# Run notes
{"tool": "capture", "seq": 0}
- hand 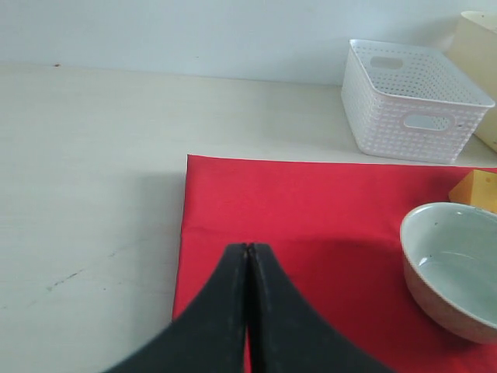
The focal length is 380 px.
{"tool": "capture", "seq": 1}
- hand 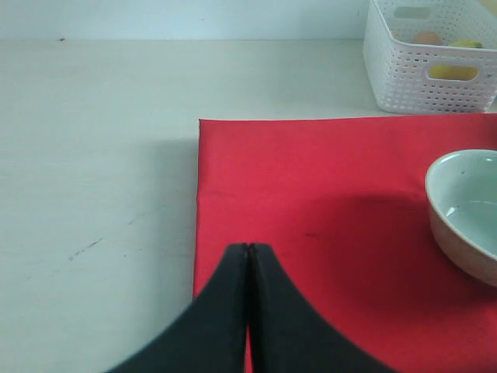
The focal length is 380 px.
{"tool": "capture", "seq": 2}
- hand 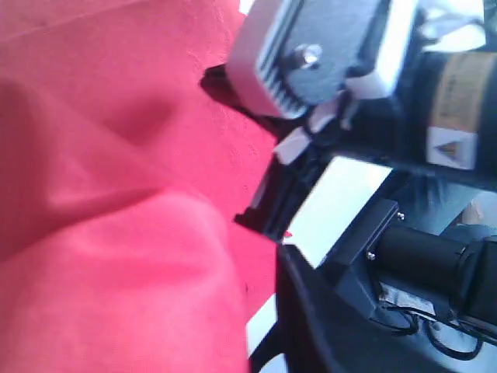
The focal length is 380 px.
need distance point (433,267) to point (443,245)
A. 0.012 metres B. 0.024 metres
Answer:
B
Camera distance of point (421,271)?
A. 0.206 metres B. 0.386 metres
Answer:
B
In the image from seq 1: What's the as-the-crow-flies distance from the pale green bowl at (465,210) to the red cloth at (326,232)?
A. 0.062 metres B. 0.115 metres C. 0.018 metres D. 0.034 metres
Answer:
B
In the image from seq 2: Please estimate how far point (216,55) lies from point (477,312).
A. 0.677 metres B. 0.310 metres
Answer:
B
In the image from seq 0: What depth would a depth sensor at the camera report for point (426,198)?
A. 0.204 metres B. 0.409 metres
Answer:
B
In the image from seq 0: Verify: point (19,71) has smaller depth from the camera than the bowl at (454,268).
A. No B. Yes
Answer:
A
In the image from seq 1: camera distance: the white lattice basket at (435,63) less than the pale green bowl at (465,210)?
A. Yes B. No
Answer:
B
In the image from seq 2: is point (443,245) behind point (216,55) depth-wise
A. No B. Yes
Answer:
B
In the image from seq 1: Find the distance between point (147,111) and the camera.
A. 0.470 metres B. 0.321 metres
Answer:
A
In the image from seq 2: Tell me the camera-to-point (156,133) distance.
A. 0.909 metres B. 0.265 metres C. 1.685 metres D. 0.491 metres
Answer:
B
